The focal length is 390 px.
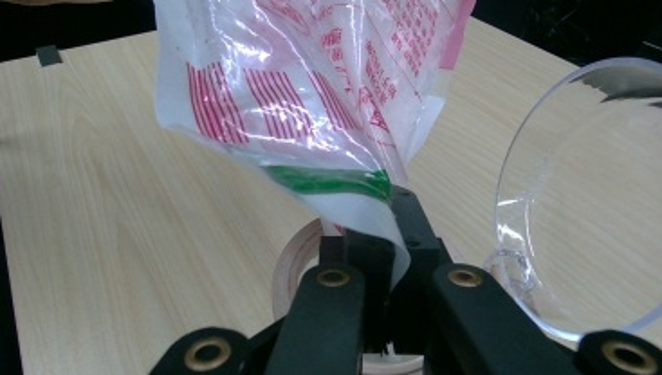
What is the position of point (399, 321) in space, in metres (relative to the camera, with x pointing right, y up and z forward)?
(0.015, -0.029, 0.084)

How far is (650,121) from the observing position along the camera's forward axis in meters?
0.117

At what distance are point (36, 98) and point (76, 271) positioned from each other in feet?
0.770

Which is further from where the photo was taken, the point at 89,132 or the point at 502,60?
the point at 502,60

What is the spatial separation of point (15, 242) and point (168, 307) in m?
0.126

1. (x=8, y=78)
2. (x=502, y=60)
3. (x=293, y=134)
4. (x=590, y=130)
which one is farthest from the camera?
(x=502, y=60)

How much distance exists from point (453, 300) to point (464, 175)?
0.915 feet

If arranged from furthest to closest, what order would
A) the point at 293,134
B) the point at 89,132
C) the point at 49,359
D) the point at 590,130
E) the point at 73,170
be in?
the point at 89,132 > the point at 73,170 > the point at 49,359 > the point at 590,130 > the point at 293,134

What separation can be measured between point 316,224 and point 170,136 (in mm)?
239

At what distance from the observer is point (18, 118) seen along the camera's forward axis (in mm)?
371

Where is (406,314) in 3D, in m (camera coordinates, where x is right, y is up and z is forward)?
(0.016, -0.027, 0.084)

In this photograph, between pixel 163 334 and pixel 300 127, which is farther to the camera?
pixel 163 334

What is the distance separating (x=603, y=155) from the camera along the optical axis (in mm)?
133

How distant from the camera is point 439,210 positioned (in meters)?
0.301

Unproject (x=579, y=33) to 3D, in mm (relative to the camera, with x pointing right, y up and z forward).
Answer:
(1085, 673, 1670)

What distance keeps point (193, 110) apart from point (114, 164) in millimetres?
285

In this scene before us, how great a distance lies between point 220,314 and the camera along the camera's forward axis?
0.239 m

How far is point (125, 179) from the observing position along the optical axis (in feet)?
1.046

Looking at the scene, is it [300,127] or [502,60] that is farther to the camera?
[502,60]

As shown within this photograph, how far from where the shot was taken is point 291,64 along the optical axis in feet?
0.293

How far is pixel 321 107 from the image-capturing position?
0.088m

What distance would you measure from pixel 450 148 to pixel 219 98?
0.299 meters

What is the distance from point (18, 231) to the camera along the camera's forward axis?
28.0 cm
